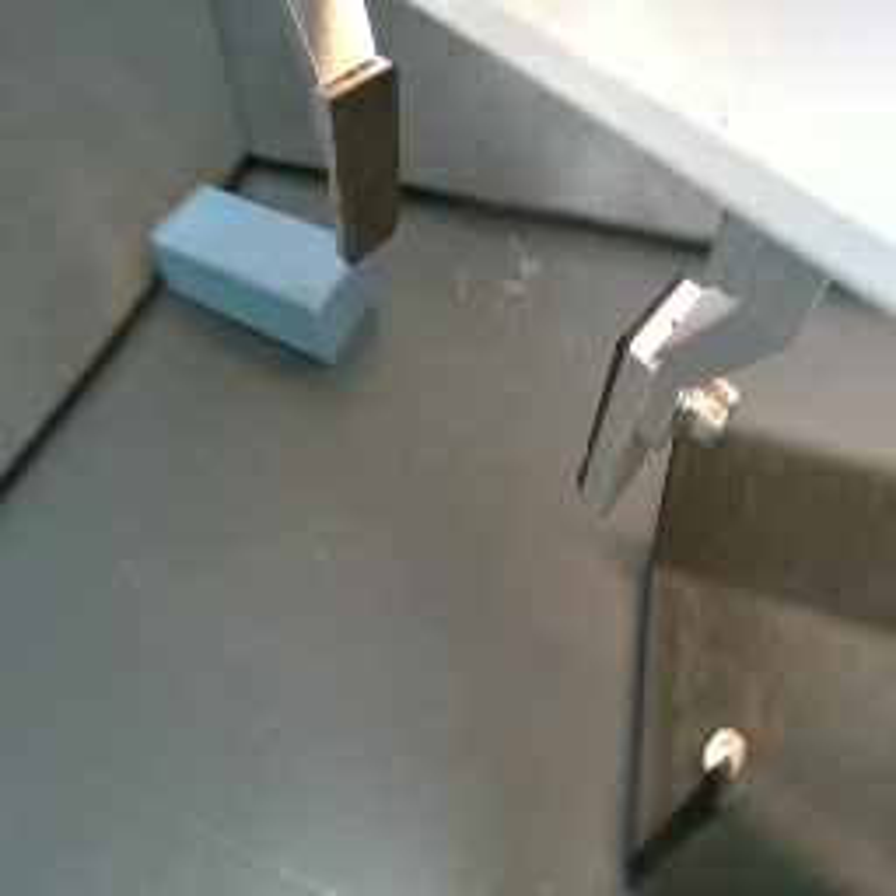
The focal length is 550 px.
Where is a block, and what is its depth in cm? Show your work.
Position in the image: (285, 278)
Opposite edges: (162, 221), (363, 314)
Size in the image = sqrt((363 - 162)^2 + (314 - 221)^2) = 221 px
Physical size ≈ 10.7 cm
Depth = focal length * physical size / size in the image = 550 * 10.7 / 221 = 26.6 cm
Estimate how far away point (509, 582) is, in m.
0.197
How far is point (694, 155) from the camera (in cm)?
6.7
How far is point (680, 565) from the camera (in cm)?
18.7
